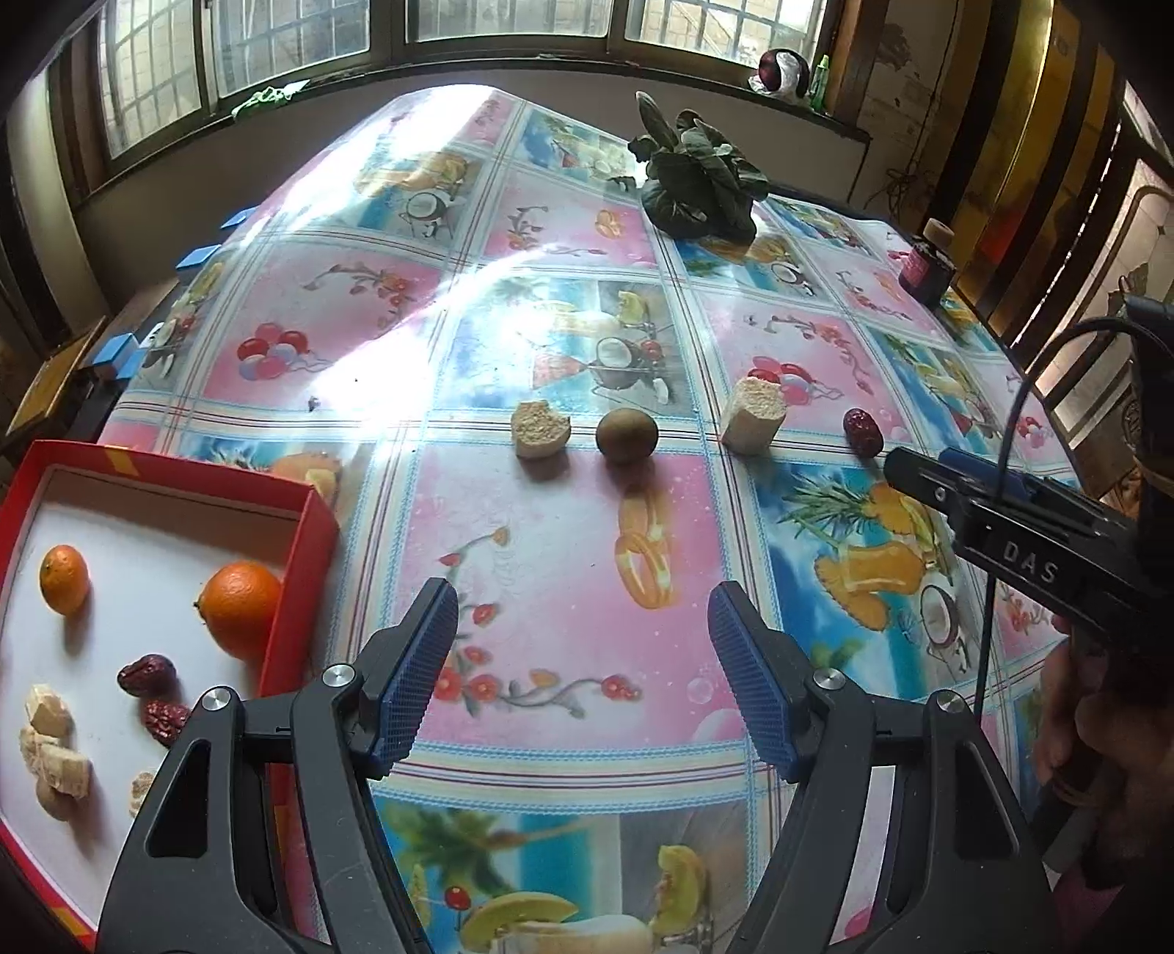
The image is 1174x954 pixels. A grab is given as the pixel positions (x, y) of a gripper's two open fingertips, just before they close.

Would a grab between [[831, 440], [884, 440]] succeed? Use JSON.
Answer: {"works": true}

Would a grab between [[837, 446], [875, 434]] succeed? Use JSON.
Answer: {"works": true}

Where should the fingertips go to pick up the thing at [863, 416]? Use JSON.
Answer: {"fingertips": [[831, 404], [885, 478]]}

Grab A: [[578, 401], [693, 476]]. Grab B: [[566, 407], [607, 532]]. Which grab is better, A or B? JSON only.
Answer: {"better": "A", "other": "slips"}

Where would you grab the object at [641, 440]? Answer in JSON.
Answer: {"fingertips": [[603, 393], [646, 510]]}

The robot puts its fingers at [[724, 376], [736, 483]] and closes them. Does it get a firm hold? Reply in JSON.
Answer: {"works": true}

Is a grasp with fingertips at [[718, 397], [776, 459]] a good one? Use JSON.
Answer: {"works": true}

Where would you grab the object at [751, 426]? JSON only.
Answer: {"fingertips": [[703, 402], [790, 453]]}

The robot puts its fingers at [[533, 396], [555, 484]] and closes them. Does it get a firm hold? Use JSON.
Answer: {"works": true}

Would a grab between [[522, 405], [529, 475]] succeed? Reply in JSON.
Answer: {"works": true}

